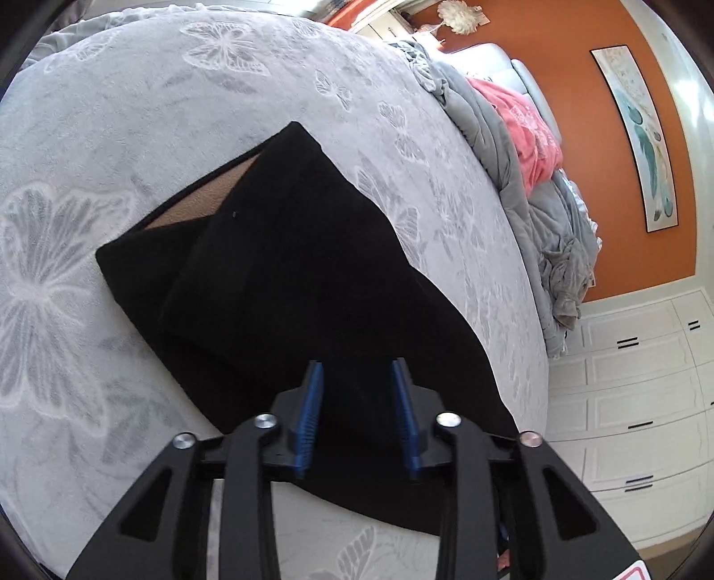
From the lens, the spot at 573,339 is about 78.1 in away.
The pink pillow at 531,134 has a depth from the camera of 34.3 in.
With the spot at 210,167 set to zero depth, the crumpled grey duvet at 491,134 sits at 23.9 in.
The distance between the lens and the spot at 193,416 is 4.7 in.
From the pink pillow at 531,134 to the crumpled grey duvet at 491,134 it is 13.6 in.
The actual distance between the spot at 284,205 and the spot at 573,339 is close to 108.9 in.
